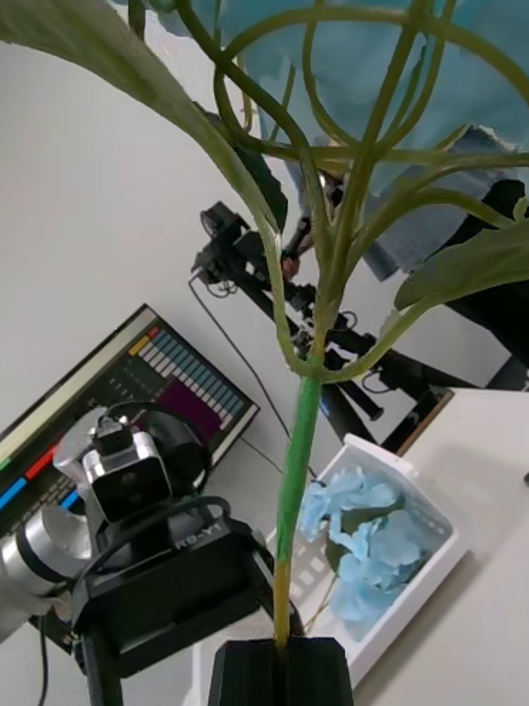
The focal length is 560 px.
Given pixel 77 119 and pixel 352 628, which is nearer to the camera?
pixel 352 628

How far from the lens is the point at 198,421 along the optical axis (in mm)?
2172

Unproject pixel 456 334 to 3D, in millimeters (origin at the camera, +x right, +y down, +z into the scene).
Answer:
(871, -82, 2534)

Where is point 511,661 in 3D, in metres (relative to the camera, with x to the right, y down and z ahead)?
(0.212, 0.264, 0.464)

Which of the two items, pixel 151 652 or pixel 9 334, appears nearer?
pixel 151 652

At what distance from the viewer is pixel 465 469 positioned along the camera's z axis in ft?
2.446

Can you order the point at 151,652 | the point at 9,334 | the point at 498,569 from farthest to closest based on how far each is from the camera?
the point at 9,334 > the point at 498,569 > the point at 151,652

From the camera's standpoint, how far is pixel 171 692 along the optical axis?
7.620 ft

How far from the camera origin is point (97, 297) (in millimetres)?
2245

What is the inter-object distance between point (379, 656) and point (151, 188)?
2.051 metres

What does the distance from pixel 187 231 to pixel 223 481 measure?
1.045 metres

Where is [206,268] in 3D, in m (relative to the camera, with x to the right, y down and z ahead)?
(-0.122, -0.174, 1.179)

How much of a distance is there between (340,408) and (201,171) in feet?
4.933

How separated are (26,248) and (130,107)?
0.701 metres

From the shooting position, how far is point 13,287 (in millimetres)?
2170

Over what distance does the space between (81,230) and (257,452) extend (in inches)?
45.14

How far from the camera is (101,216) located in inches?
88.79

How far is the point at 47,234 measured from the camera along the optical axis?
86.88 inches

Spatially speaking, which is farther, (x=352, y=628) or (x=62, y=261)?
(x=62, y=261)

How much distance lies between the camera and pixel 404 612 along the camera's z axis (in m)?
0.576

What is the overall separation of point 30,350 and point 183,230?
0.769 metres

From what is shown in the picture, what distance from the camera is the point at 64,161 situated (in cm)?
222.7

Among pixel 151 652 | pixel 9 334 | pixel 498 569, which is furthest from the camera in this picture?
pixel 9 334
